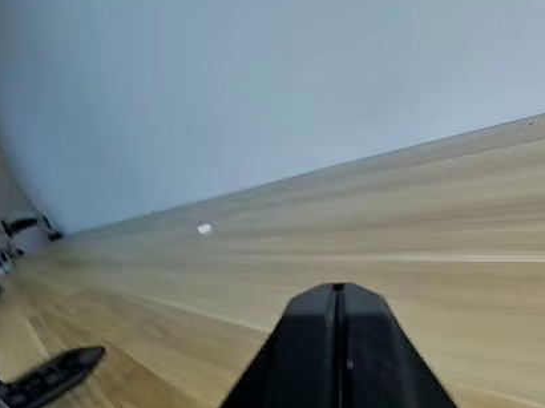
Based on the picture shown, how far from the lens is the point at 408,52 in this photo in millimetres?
621

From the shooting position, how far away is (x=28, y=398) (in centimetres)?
30.0

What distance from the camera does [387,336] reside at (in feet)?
0.22

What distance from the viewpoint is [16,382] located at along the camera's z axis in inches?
12.34

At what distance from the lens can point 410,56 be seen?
62.3 cm
